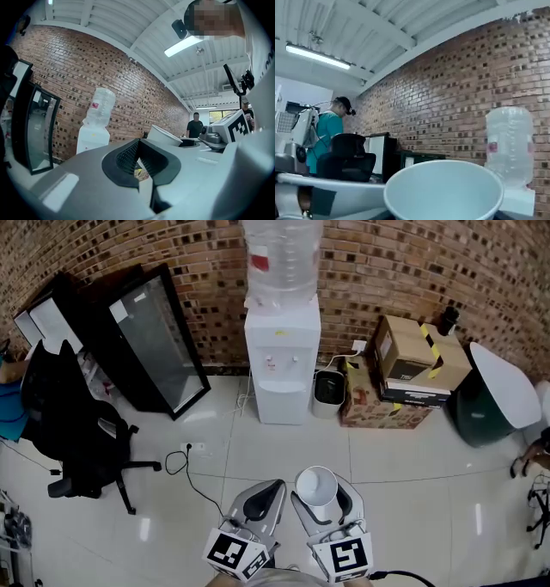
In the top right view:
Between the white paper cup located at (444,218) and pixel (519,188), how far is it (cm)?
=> Approx. 66.7 cm
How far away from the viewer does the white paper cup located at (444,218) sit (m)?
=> Approx. 0.080 m
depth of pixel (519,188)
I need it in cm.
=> Approx. 45.5 cm
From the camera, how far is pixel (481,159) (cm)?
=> Approx. 94.0 cm
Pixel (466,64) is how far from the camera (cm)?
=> Approx. 134.3 cm
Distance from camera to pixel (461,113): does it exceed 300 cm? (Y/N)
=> N
